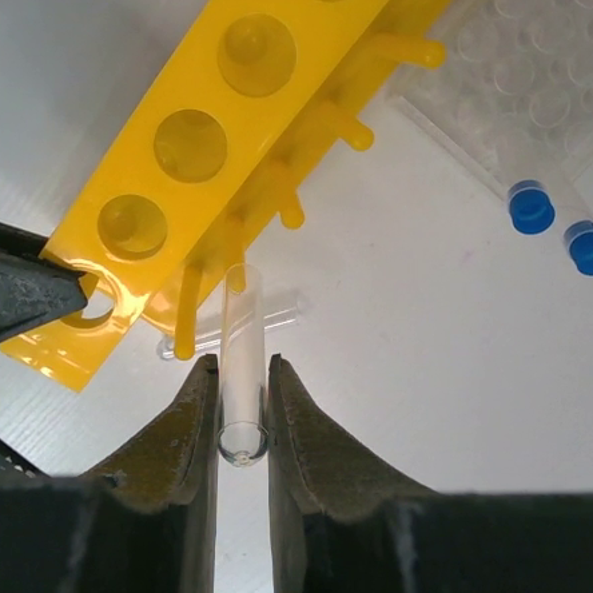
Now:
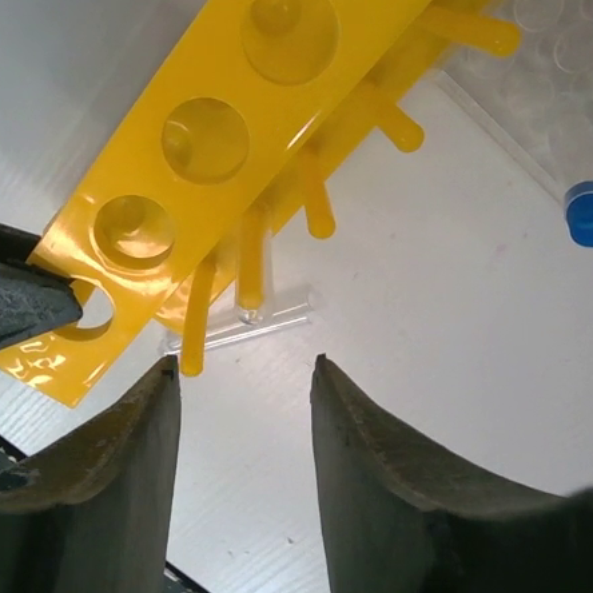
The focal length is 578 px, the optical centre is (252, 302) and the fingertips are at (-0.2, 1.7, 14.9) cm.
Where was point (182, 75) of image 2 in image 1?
[168, 92]
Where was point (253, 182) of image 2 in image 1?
[232, 179]
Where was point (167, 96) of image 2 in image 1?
[157, 110]
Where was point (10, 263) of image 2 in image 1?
[25, 257]
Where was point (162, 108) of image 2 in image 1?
[153, 120]
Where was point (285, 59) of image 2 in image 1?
[255, 80]
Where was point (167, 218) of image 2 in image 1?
[160, 214]
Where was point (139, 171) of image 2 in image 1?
[134, 174]
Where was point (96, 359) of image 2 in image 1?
[98, 348]
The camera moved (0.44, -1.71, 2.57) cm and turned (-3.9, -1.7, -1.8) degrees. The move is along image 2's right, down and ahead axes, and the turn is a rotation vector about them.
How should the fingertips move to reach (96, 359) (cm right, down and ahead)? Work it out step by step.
Same point in image 1: (98, 348)
Lens distortion: small
Corrected for the turn = (98, 348) rotated by (3.9, 1.7, 1.8) degrees = (116, 304)
Parallax in y = 304 - 359 = -55 px
Pixels from centre = 304 - 302 = 2 px
Depth = (focal length * move down - pixels from centre * move ahead) / parallax = (578 * (-1.71) - 2 * 2.57) / (-55) = (-988.38 - 5.14) / (-55) = -993.52 / (-55) = 18.1 cm
Right of the camera = (x - centre x) * depth / focal length = (96 - 252) * 18.1 / 578 = -4.9 cm
Down from the camera = (y - centre y) * depth / focal length = (359 - 302) * 18.1 / 578 = 1.8 cm
From the fingertips = (right, down, depth) - fingertips = (-4.9, 1.8, 18.1) - (-0.2, 1.7, 14.9) = (-4.7, 0.1, 3.2) cm
Between the fingers? no
